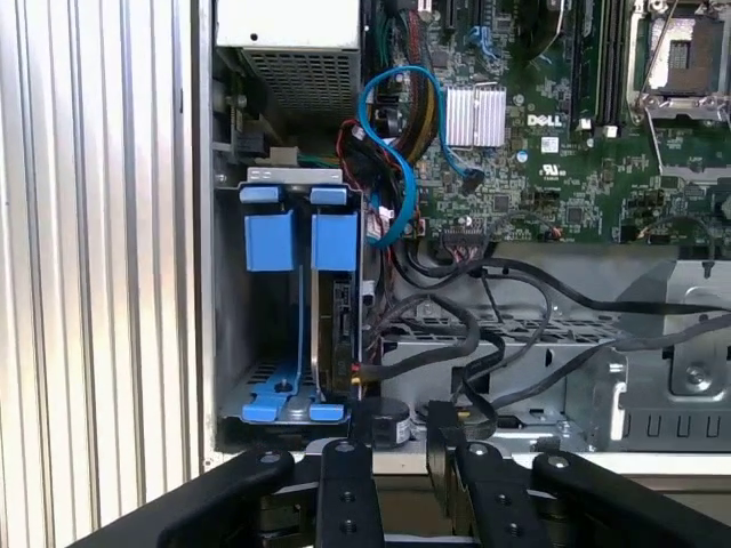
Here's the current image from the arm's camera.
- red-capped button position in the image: can't see any red-capped button
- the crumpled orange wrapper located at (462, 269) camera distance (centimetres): can't see any crumpled orange wrapper
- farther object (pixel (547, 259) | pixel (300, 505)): pixel (547, 259)
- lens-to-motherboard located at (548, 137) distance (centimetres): 34
